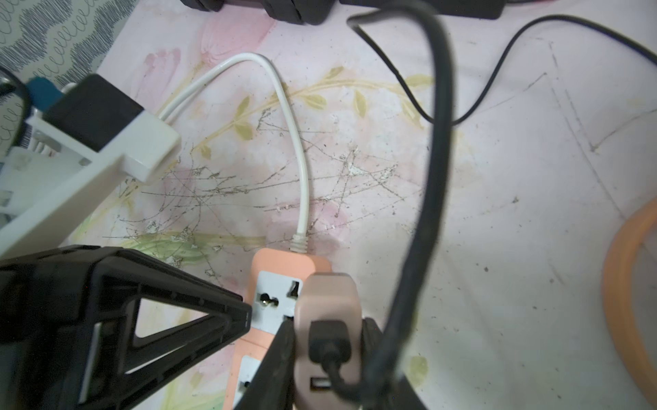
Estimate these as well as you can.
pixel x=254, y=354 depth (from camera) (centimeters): 14.7
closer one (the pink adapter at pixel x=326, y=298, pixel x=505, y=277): pink adapter at pixel x=326, y=298
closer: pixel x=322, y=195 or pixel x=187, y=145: pixel x=322, y=195
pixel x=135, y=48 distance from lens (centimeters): 34.9
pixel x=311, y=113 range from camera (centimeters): 21.2
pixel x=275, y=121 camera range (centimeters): 22.5
